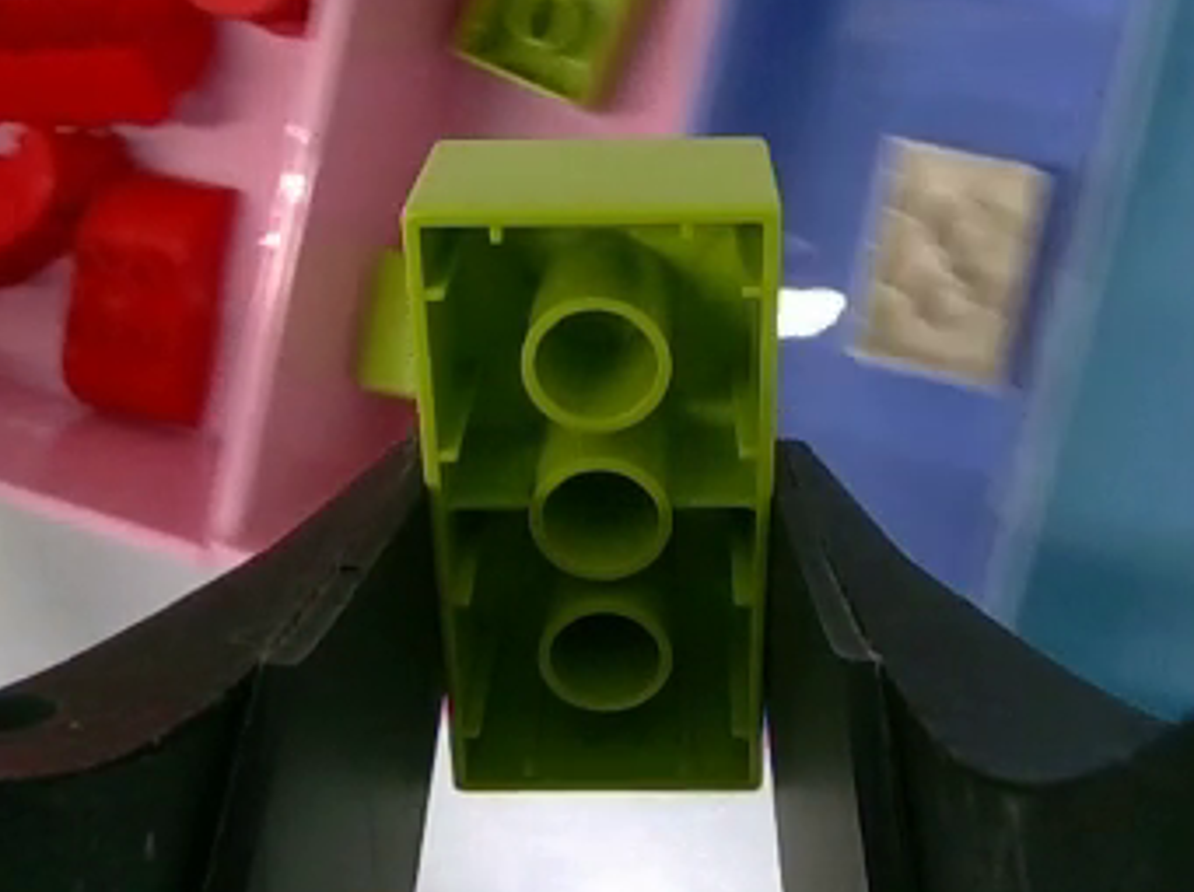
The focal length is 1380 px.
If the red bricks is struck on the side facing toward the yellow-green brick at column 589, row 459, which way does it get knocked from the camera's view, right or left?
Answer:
left
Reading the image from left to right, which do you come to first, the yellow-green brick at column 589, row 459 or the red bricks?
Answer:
the red bricks
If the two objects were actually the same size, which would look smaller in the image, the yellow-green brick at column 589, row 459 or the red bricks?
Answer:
the red bricks
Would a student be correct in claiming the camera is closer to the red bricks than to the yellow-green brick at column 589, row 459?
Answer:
no
